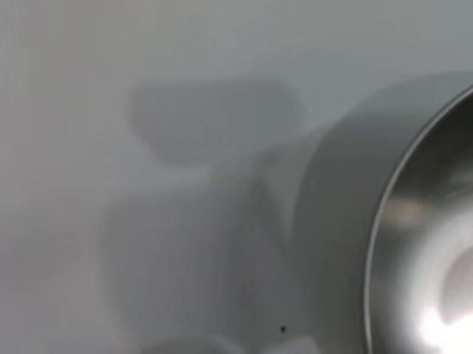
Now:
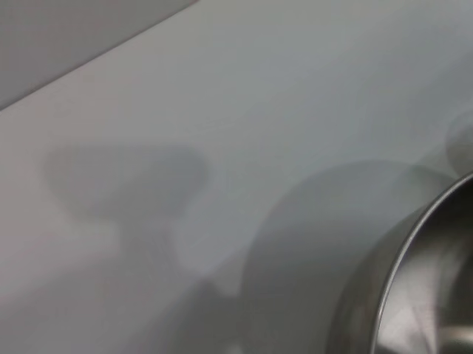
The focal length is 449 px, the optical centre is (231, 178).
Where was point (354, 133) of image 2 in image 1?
out of view
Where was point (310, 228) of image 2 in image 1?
out of view
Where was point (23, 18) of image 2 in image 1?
out of view
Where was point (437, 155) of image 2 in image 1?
out of view
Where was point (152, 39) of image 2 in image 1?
out of view
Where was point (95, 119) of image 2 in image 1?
out of view
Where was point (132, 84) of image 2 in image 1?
out of view
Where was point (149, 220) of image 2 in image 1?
out of view
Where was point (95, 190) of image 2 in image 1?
out of view
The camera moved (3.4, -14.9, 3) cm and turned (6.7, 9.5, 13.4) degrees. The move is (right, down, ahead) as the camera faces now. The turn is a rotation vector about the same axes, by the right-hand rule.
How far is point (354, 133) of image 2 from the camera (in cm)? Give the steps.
Match in image 1: out of view, so can't triangulate
Depth by eye ≈ 33.6 cm
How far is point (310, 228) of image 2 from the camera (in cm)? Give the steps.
Match in image 1: out of view, so can't triangulate
Depth by eye ≈ 30.5 cm
